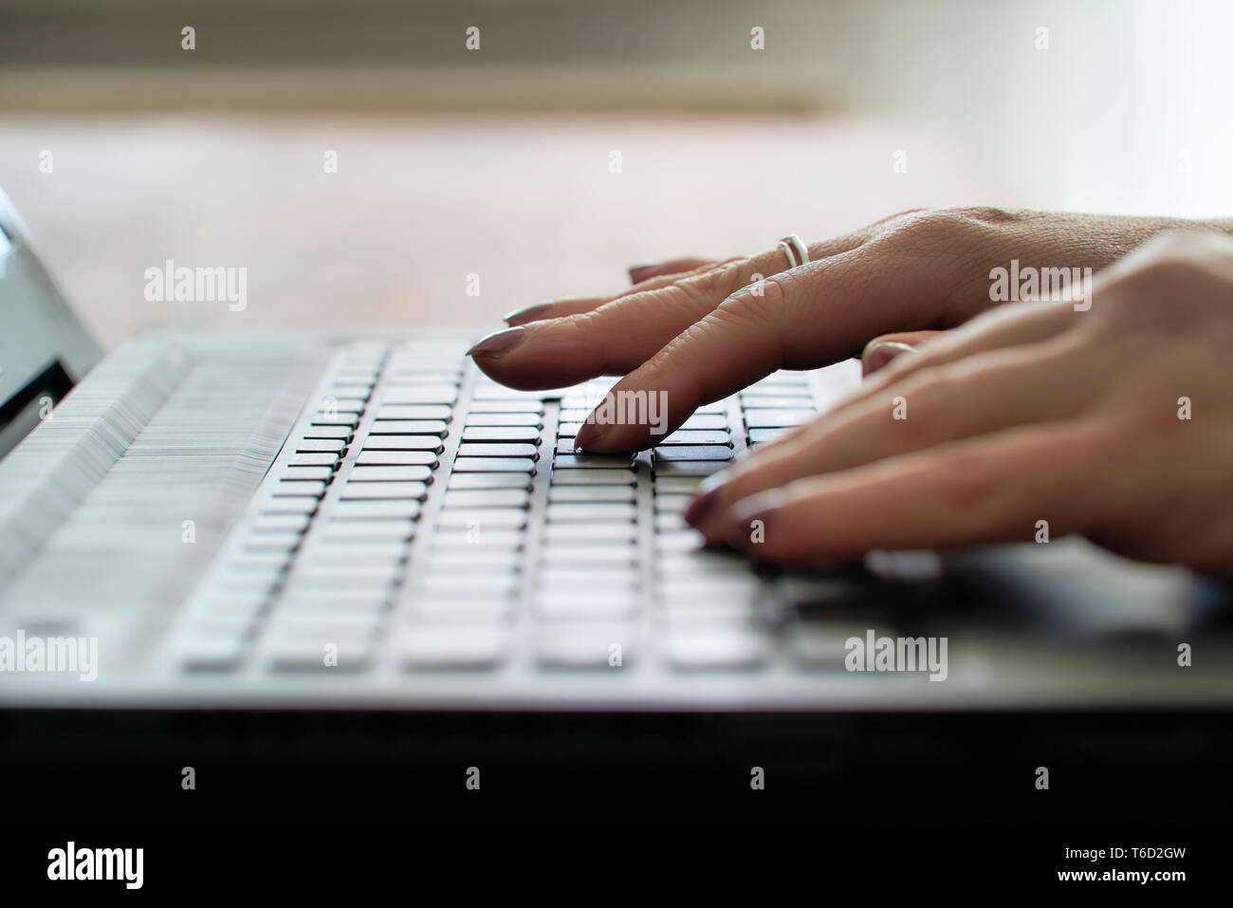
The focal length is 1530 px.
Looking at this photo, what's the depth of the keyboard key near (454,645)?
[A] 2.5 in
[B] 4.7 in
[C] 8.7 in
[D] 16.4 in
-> [C] 8.7 in
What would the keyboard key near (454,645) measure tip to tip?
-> 0.6 in
